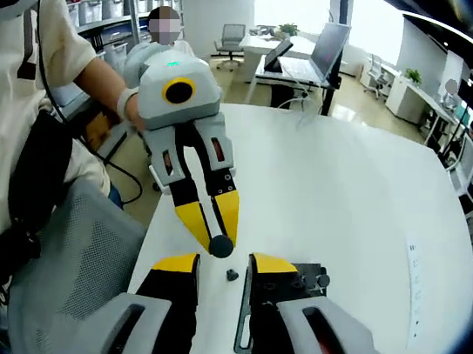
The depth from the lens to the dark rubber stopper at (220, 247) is 13 cm.
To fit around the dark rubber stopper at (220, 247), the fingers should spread 2 cm.
